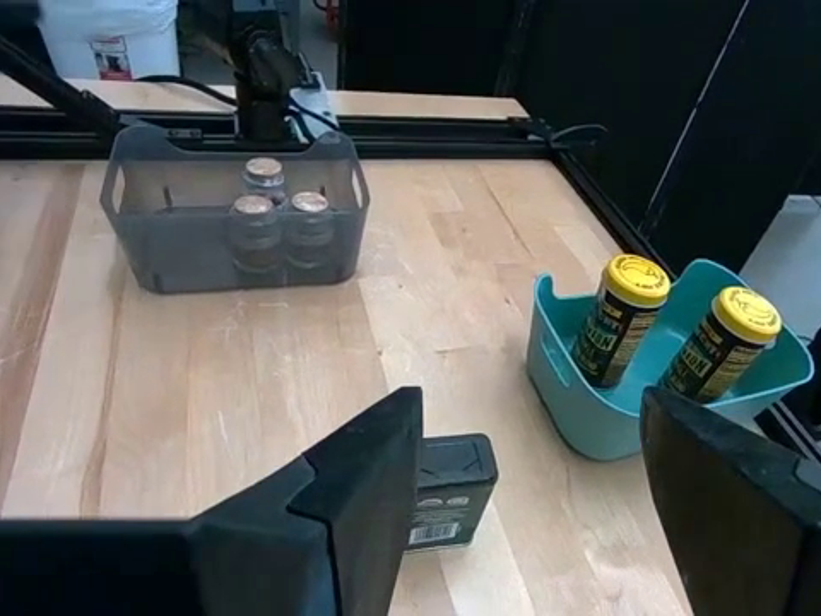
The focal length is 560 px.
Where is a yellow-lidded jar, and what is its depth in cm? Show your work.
Pixel: (633, 293)
Endpoints: (593, 307), (642, 335)
Apparent size = √((642 - 593)² + (335 - 307)²) = 56 px
True size ≈ 4.2 cm
Depth = focal length × true size / apparent size = 560 × 4.2 / 56 = 42.0 cm
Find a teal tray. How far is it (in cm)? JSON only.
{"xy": [596, 413], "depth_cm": 37.0}
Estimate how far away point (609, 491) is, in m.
0.397
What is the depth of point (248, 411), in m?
0.388
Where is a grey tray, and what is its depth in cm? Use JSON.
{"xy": [173, 187], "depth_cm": 51.3}
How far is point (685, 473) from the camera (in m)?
0.085
